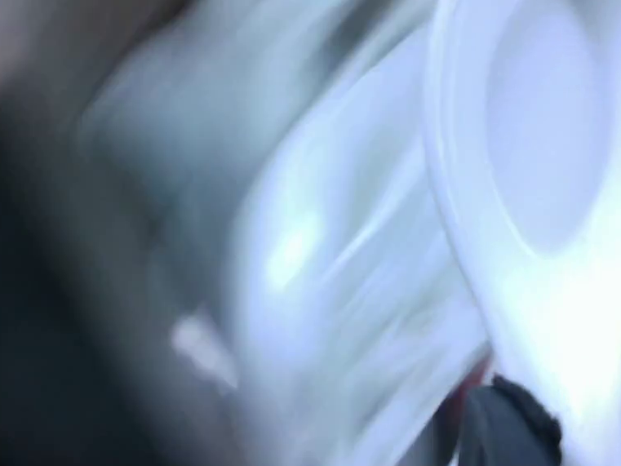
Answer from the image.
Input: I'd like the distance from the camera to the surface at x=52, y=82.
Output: The surface at x=52, y=82 sits about 25.9 centimeters away.
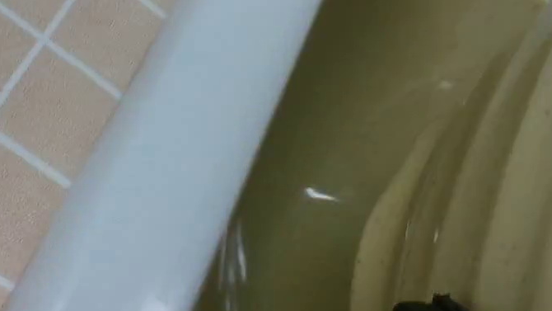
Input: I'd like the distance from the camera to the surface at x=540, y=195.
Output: The surface at x=540, y=195 sits about 9.9 centimeters away.
